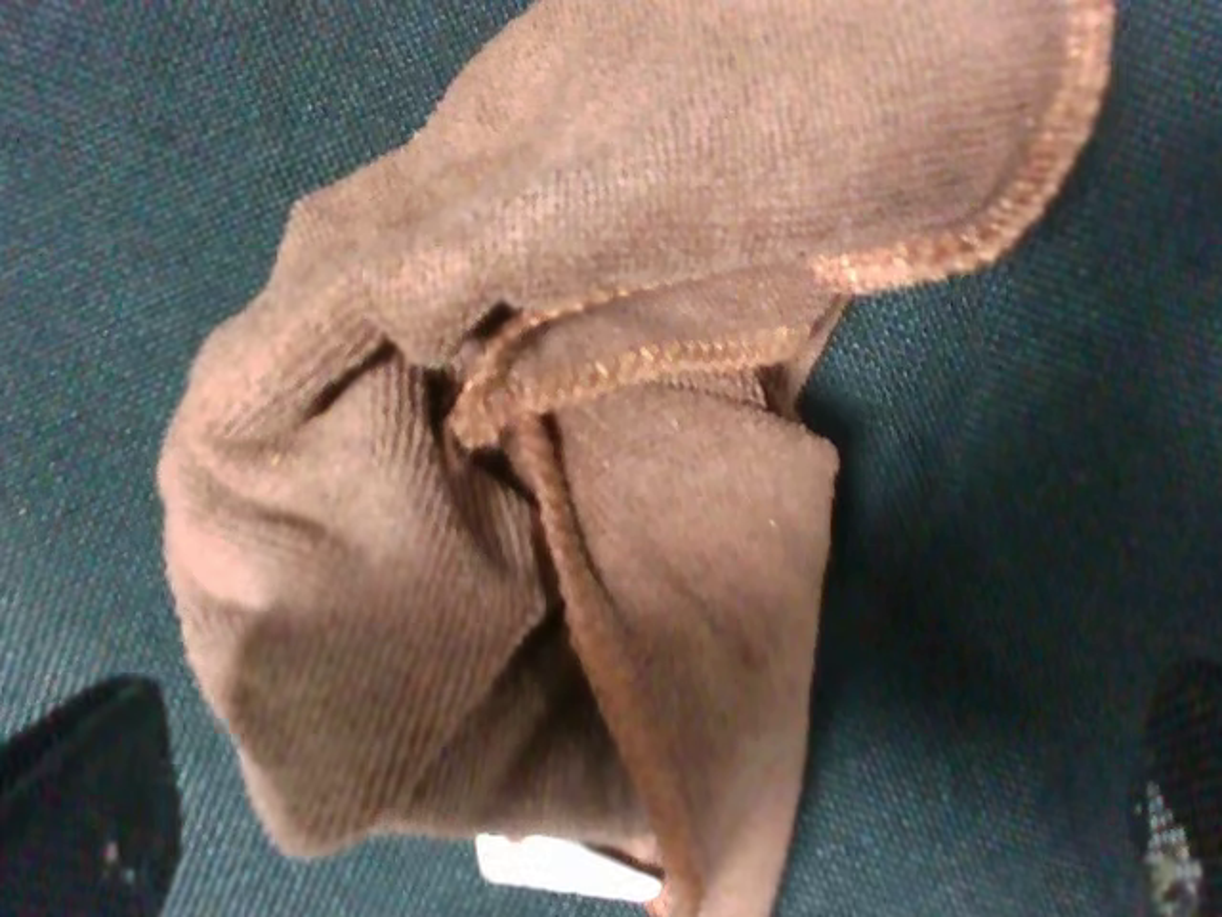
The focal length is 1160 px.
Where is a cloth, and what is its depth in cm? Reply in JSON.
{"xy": [499, 507], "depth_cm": 16.0}
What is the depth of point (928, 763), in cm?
22.2
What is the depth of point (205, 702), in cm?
22.4
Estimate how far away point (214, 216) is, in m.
0.209
